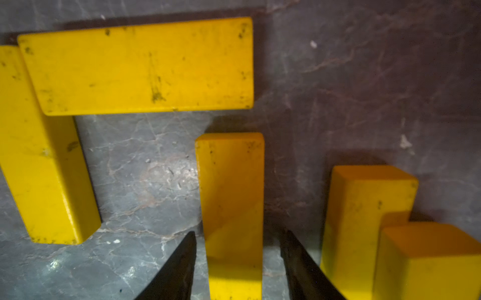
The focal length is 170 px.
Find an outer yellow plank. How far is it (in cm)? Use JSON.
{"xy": [229, 154], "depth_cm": 7.1}
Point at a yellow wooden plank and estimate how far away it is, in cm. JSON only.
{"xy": [428, 266], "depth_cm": 6.3}
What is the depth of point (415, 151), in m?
0.083
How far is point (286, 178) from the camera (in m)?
0.090
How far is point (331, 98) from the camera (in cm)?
7.9
